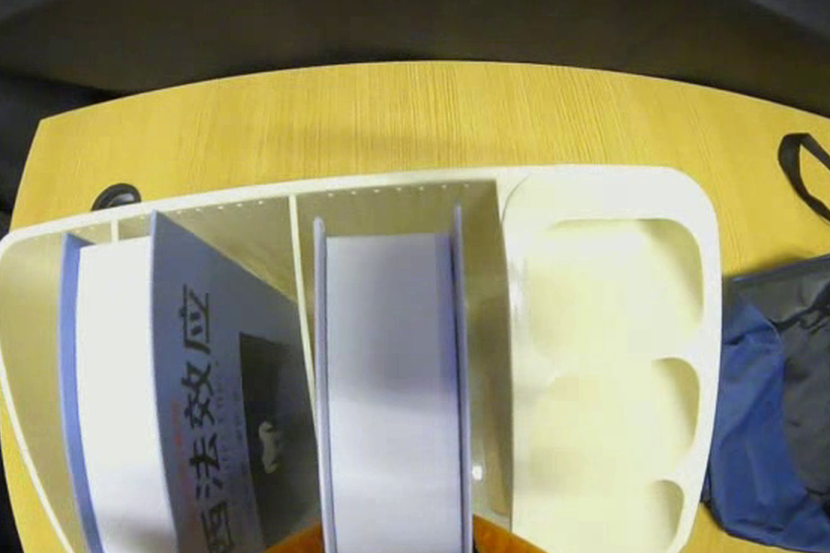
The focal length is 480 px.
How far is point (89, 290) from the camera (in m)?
0.114
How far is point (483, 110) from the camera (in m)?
0.379
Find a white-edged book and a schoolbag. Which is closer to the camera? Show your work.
White-edged book: at (393, 406), depth ≈ 11.6 cm
Schoolbag: at (772, 438), depth ≈ 31.2 cm
Depths: 11.6 < 31.2
Answer: white-edged book
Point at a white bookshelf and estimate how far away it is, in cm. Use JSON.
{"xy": [621, 200], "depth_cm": 17.1}
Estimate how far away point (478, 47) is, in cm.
36.8
